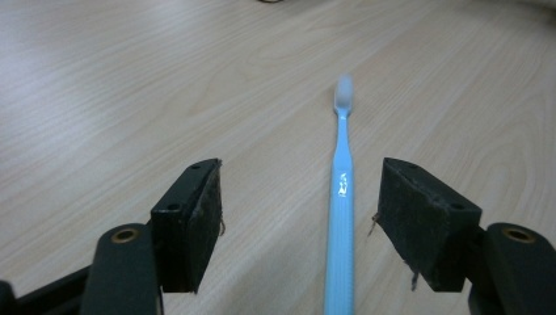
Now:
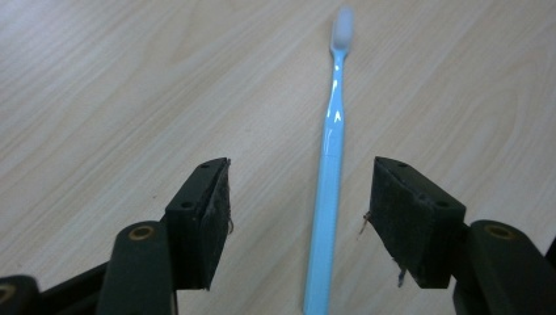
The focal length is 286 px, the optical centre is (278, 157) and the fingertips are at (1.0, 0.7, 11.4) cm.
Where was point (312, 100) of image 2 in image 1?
[320, 148]
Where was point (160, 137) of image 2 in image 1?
[165, 176]
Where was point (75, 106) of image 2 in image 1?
[85, 148]
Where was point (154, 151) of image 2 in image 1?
[156, 189]
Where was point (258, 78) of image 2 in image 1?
[267, 129]
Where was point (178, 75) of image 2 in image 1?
[192, 125]
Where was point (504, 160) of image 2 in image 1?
[527, 210]
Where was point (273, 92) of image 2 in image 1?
[281, 140]
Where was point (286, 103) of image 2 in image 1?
[294, 149]
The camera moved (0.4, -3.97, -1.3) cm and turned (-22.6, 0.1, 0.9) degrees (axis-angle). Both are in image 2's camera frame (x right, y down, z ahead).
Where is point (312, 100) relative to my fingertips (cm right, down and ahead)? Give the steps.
In image 1: (320, 148)
Lens distortion: small
With the camera's turn undone = (320, 148) rotated by (22.6, -0.1, -0.9) degrees = (322, 27)
Disparity in y = 27 - 100 = -73 px
Pixels from centre = 27 - 157 = -130 px
Depth = (focal length × move down - pixels from centre × move ahead) / disparity = (286 × (-3.97) - (-130) × (-1.3)) / (-73) = (-1135.42 - 169) / (-73) = -1304.42 / (-73) = 17.9 cm
Right of the camera = (x - centre x) × depth / focal length = (312 - 278) × 17.9 / 286 = 2.1 cm
Down from the camera = (y - centre y) × depth / focal length = (100 - 157) × 17.9 / 286 = -3.6 cm
Offset = (right, down, depth) - fingertips = (2.1, -3.6, 17.9) - (1.0, 0.7, 11.4) = (1.1, -4.3, 6.5) cm
Between the fingers? no
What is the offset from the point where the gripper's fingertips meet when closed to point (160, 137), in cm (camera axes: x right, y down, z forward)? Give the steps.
In image 1: (165, 176)
Lens distortion: small
With the camera's turn undone = (165, 176) rotated by (22.6, -0.1, -0.9) degrees = (158, 62)
Disparity in y = 62 - 137 = -75 px
Pixels from centre = 62 - 157 = -95 px
Depth = (focal length × move down - pixels from centre × move ahead) / disparity = (286 × (-3.97) - (-95) × (-1.3)) / (-75) = (-1135.42 - 123.5) / (-75) = -1258.92 / (-75) = 16.8 cm
Right of the camera = (x - centre x) × depth / focal length = (160 - 278) × 16.8 / 286 = -6.9 cm
Down from the camera = (y - centre y) × depth / focal length = (137 - 157) × 16.8 / 286 = -1.2 cm
Offset = (right, down, depth) - fingertips = (-6.9, -1.2, 16.8) - (1.0, 0.7, 11.4) = (-7.9, -1.9, 5.4) cm
Between the fingers? no
